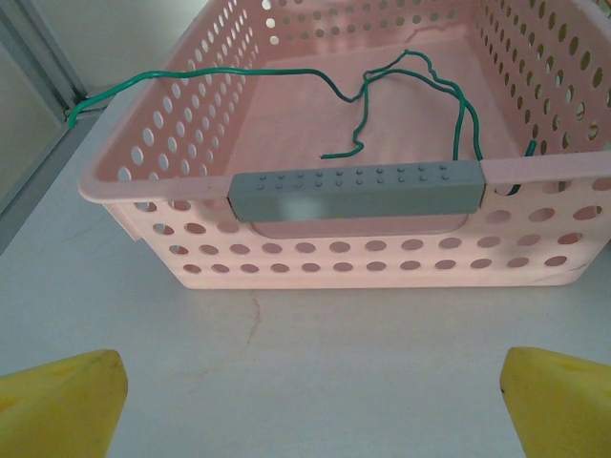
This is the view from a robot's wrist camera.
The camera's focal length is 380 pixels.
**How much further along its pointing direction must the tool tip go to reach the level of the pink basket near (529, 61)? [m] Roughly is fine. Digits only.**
0.18

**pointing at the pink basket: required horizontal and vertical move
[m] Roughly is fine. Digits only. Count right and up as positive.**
+0.13, +0.07

